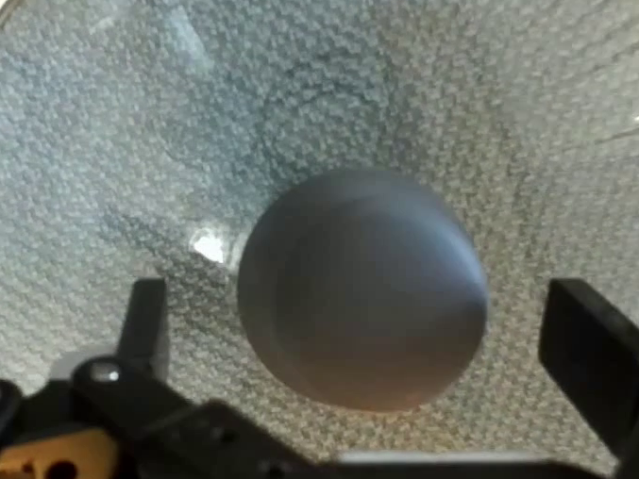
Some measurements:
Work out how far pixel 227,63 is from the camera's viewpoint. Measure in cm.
20.7 cm.

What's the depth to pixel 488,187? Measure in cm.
22.2 cm.

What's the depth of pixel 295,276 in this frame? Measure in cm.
16.5 cm.

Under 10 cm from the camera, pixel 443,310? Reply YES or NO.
NO.

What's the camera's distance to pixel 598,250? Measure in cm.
22.8 cm.

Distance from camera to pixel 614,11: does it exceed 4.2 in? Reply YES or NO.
YES.

